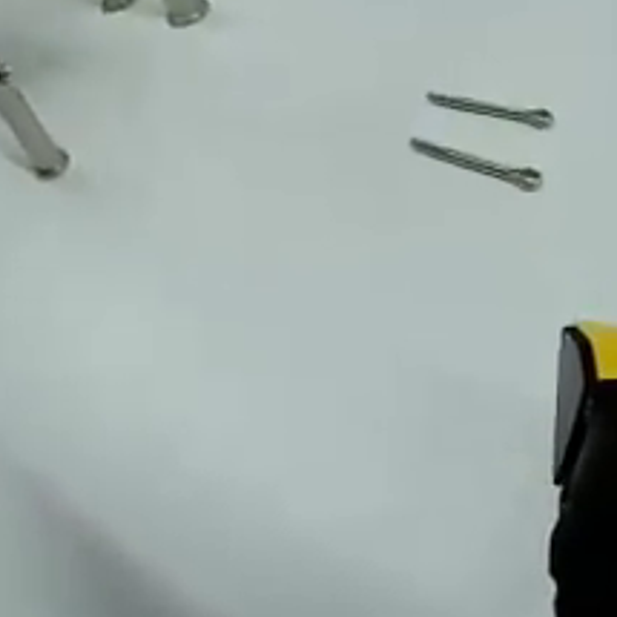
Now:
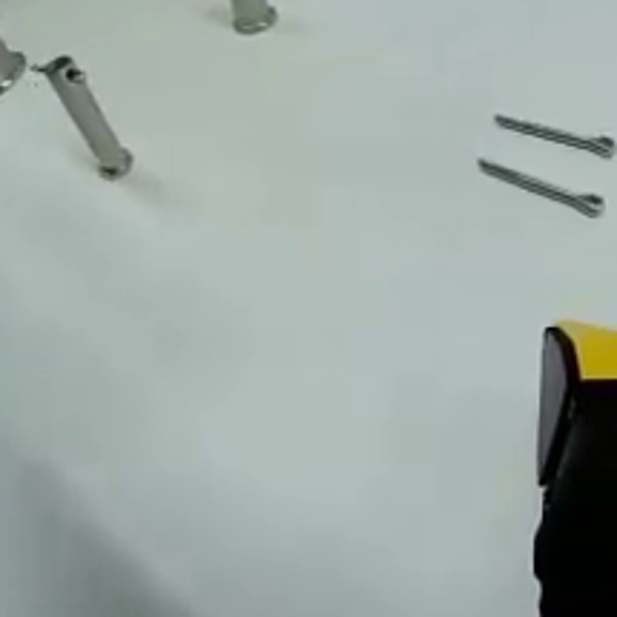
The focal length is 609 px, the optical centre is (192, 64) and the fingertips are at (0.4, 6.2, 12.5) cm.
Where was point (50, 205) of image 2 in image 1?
out of view
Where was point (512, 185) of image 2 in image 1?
[445, 162]
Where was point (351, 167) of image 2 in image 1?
[282, 155]
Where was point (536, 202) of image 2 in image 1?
[471, 179]
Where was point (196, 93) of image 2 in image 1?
[128, 88]
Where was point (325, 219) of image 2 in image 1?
[256, 209]
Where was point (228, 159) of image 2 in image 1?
[159, 153]
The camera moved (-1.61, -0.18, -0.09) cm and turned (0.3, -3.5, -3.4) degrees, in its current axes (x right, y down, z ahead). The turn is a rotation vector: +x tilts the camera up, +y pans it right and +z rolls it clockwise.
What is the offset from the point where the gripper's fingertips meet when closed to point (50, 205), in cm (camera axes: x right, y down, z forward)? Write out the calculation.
Same point in image 1: out of view, so can't triangulate
Depth ≈ 28.2 cm
Right of the camera ≈ -6.9 cm
Down from the camera ≈ 6.8 cm
From the fingertips = (right, down, depth) - fingertips = (-6.9, 6.8, 28.2) - (0.4, 6.2, 12.5) = (-7.3, 0.6, 15.7) cm
Between the fingers? no
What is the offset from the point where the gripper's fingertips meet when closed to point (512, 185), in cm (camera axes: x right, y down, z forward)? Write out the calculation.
Same point in image 1: (445, 162)
Lens distortion: too large to triangulate
Depth ≈ 19.9 cm
Right of the camera ≈ 11.7 cm
Down from the camera ≈ 4.4 cm
From the fingertips = (right, down, depth) - fingertips = (11.7, 4.4, 19.9) - (0.4, 6.2, 12.5) = (11.3, -1.8, 7.4) cm
Between the fingers? no
